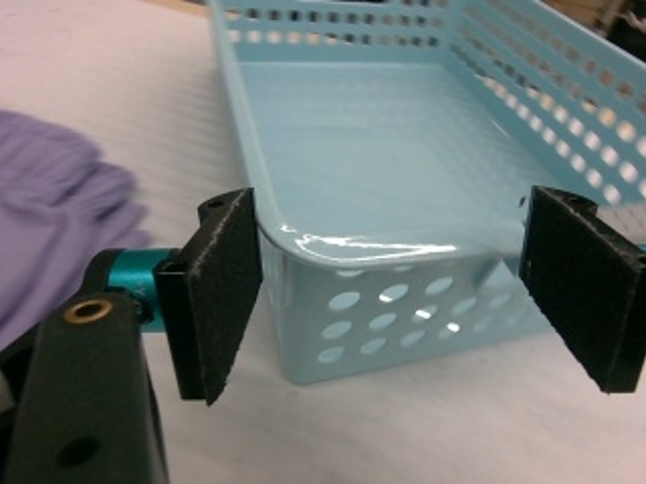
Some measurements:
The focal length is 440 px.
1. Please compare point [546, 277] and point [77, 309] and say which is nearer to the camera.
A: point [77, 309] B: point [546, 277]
A
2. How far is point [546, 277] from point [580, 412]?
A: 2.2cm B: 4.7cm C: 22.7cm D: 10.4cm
D
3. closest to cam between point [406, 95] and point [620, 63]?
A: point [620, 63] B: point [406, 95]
A
